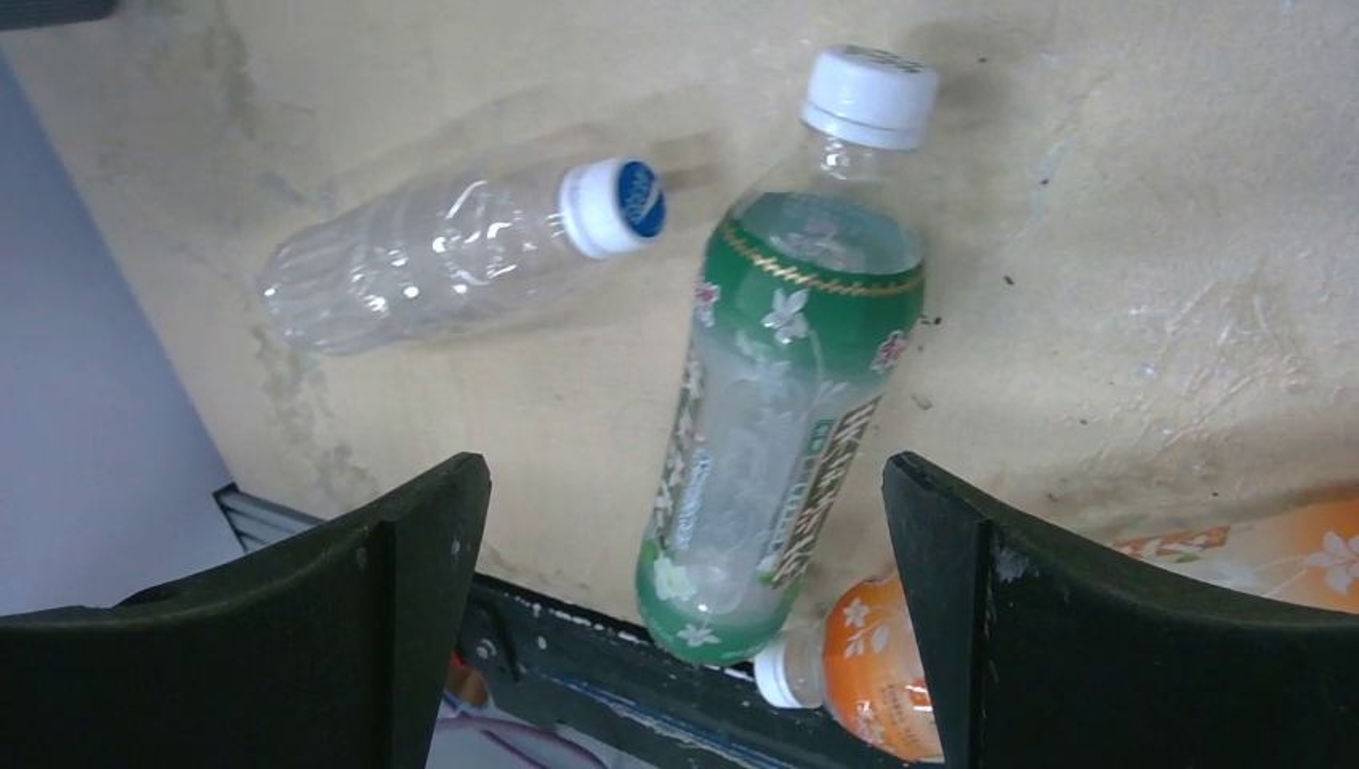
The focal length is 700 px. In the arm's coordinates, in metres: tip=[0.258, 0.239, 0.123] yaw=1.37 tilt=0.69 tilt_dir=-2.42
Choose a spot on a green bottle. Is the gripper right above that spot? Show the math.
Green bottle: at (787, 385)
Going straight down, the gripper lands at: (783, 381)
Error right in the image ≈ 0.000 m
Error up in the image ≈ -0.001 m
Image right, in the arm's axes = (cos(yaw), sin(yaw)) = (cos(1.37), sin(1.37)) = (0.199, 0.980)
Image up, in the arm's axes = (-sin(yaw), cos(yaw)) = (-0.980, 0.199)
Move = error right · image right + error up · image up = 0.000 · (0.199, 0.980) + (-0.001) · (-0.980, 0.199) = (0.001, 0.000) m
New position = tip + move = (0.258, 0.239) + (0.001, 0.000) = (0.259, 0.239) m
Length of the move = √(0.001² + 0.000²) = 0.001 m
Lined up (within 0.02 m)? 0.001 < 0.02, so yes
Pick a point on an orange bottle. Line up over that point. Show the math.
Orange bottle: at (898, 673)
Going straight down, the gripper lands at: (783, 381)
Error right in the image ≈ 0.041 m
Error up in the image ≈ -0.098 m
Image right, in the arm's axes = (cos(yaw), sin(yaw)) = (cos(1.37), sin(1.37)) = (0.199, 0.980)
Image up, in the arm's axes = (-sin(yaw), cos(yaw)) = (-0.980, 0.199)
Move = error right · image right + error up · image up = 0.041 · (0.199, 0.980) + (-0.098) · (-0.980, 0.199) = (0.104, 0.021) m
New position = tip + move = (0.258, 0.239) + (0.104, 0.021) = (0.362, 0.260) m
Length of the move = √(0.104² + 0.021²) = 0.106 m
Lined up before moving (within 0.02 m)? 0.106 ≥ 0.02, so no
